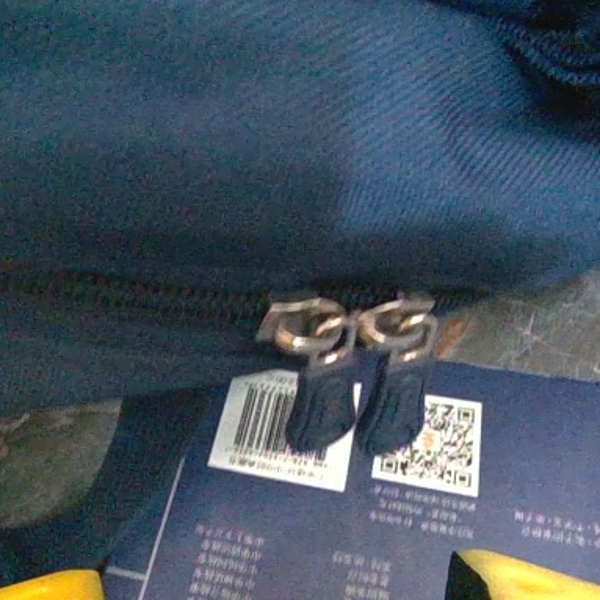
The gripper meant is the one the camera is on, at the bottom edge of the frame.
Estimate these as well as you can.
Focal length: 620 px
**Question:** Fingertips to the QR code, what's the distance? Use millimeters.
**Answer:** 71 millimetres away.

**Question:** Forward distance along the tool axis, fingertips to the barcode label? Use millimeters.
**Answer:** 62 millimetres along the approach axis.

